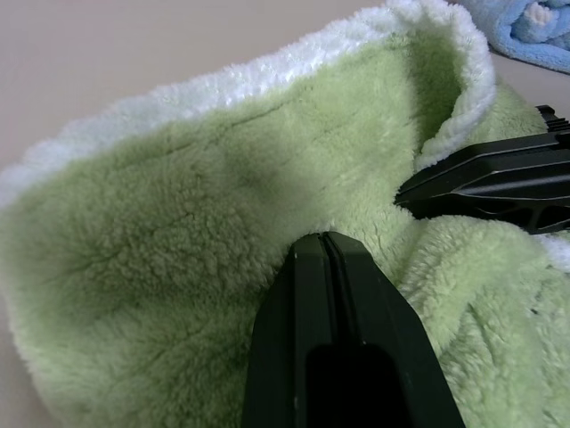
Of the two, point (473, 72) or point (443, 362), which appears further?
point (473, 72)

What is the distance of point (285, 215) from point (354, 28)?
0.063 meters

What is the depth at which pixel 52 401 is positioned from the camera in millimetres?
65

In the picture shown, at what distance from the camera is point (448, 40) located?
0.343 ft

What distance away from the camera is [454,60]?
106mm

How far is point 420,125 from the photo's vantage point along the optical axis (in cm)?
12.0

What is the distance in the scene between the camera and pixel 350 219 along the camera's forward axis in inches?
3.98

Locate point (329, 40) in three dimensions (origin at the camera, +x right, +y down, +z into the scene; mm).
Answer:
(13, -52, 103)

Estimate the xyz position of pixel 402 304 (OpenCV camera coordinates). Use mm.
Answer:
(22, 17, 67)

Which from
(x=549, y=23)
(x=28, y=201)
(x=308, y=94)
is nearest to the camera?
(x=28, y=201)

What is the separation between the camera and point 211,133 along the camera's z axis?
3.17 inches

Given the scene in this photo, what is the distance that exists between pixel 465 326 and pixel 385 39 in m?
0.086

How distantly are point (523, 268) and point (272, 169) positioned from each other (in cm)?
7.3

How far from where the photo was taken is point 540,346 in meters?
0.080

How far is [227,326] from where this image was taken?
0.075 m

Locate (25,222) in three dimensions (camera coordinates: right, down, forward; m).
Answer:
(-0.049, 0.001, 0.065)

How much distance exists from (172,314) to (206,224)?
0.020 meters

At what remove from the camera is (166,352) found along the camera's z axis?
0.069 metres

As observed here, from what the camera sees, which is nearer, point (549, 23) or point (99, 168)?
point (99, 168)

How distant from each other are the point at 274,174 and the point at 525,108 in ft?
0.410

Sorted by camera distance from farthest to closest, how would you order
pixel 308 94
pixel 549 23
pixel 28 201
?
pixel 549 23 > pixel 308 94 > pixel 28 201

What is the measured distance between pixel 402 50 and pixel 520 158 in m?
0.050

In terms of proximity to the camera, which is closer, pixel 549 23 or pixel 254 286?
pixel 254 286
